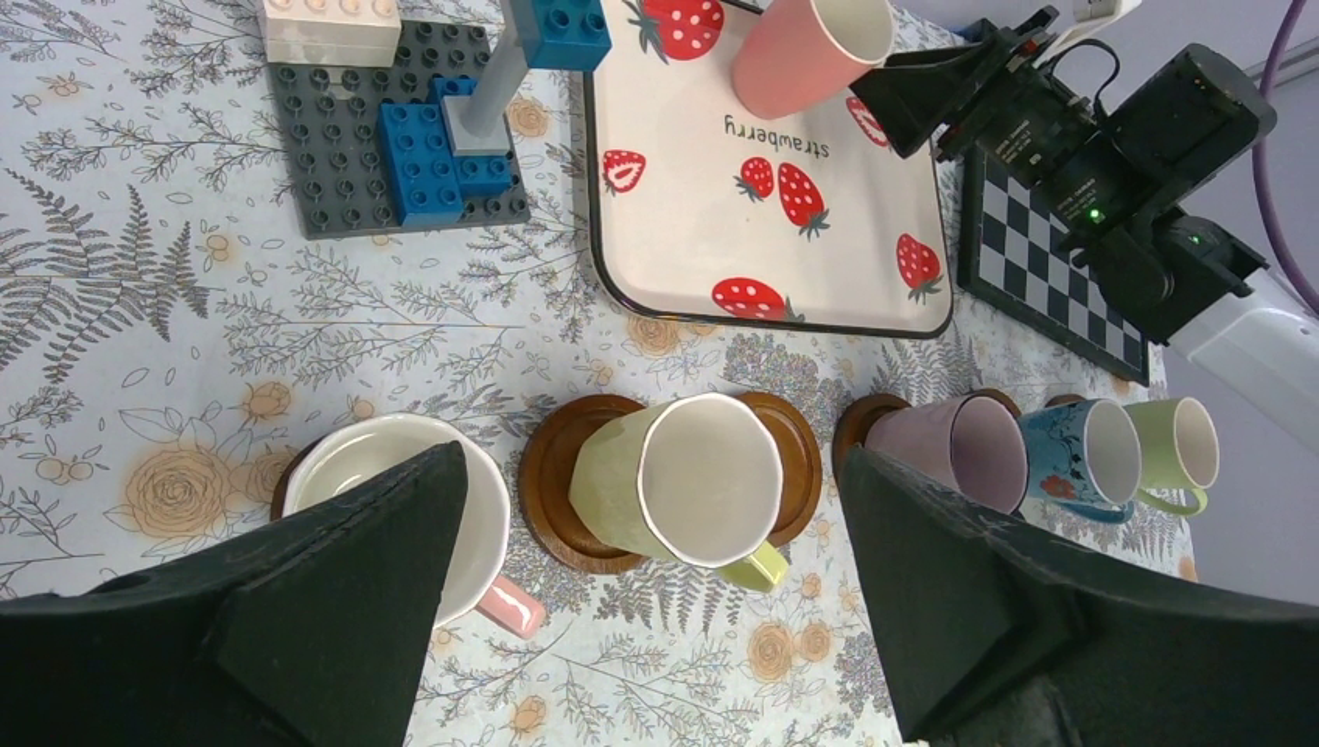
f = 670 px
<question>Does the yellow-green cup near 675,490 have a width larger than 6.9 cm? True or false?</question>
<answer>True.</answer>
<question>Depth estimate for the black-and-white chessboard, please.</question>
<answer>65.4 cm.</answer>
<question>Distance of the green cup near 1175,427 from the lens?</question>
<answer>57.7 cm.</answer>
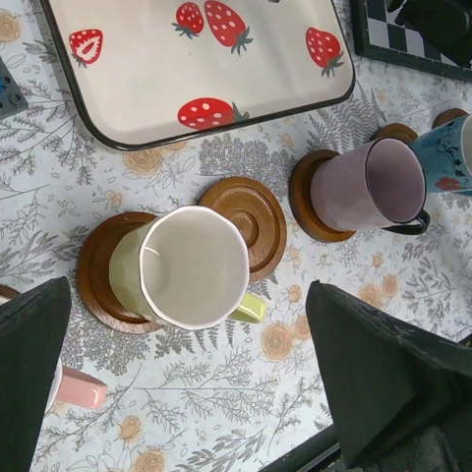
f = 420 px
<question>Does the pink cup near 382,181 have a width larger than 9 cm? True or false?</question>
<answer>True.</answer>
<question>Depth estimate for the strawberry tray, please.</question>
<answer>43.1 cm.</answer>
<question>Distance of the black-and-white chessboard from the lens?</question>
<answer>55.4 cm.</answer>
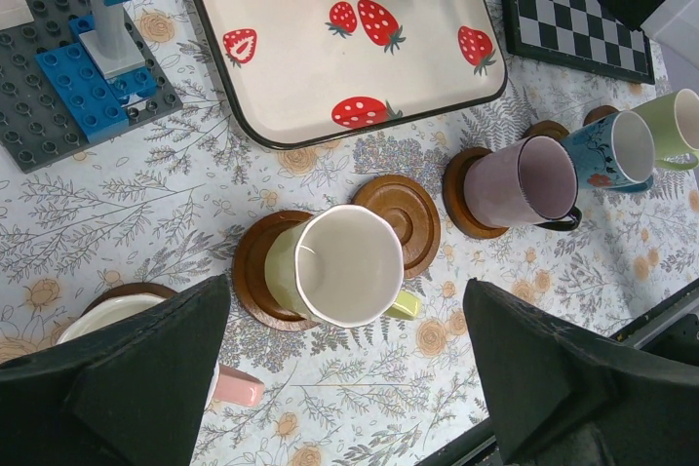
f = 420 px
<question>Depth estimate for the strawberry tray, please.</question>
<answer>43.1 cm.</answer>
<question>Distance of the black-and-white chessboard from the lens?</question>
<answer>58.2 cm.</answer>
